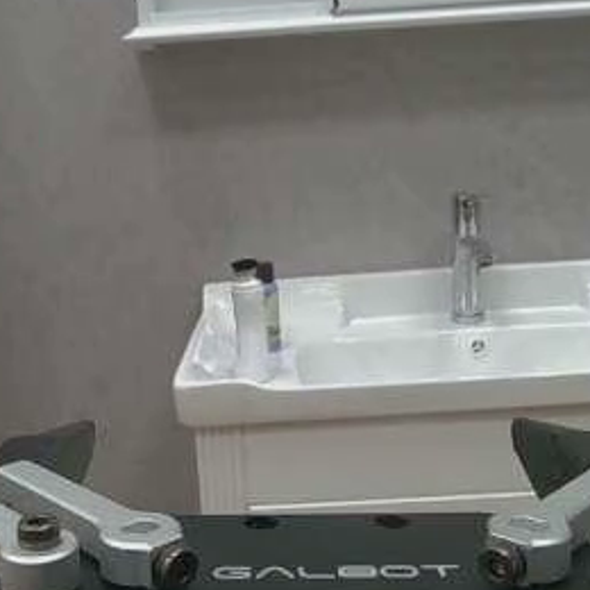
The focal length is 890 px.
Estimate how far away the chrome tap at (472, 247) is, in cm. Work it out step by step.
True size ≈ 19.1 cm
Opposite edges: (472, 194), (472, 323)
Size in pixels = 323 - 194 = 129 px
Distance = focal length × true size / size in pixels = 890 × 19.1 / 129 = 131.8 cm
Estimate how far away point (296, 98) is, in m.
1.349
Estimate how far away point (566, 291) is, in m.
1.353
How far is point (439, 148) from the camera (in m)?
1.357
